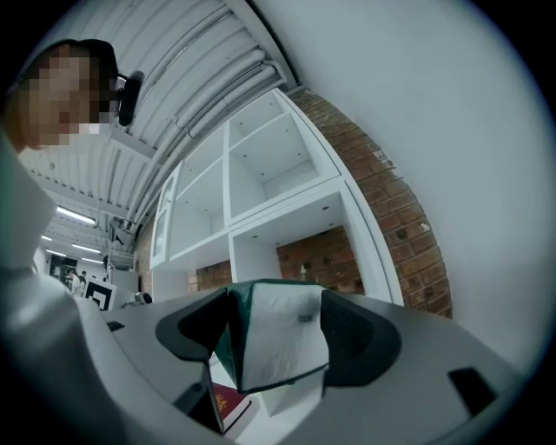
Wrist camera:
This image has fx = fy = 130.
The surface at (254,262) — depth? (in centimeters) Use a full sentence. The distance from the camera to the surface at (254,262) is 34.7 centimeters.
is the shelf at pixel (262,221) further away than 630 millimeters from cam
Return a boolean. false
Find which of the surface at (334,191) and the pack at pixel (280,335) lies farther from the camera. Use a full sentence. From the camera's viewpoint, the farther of the surface at (334,191) and the pack at pixel (280,335) is the surface at (334,191).
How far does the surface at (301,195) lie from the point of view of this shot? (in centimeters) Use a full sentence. Seen from the camera, the surface at (301,195) lies at a depth of 25.6 centimeters.
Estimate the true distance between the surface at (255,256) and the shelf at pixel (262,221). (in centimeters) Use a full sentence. In the real scene, the surface at (255,256) and the shelf at pixel (262,221) are separated by 12.8 centimeters, point to point.
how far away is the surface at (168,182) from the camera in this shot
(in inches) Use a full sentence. The estimated depth of the surface at (168,182) from the camera is 28.4 inches.
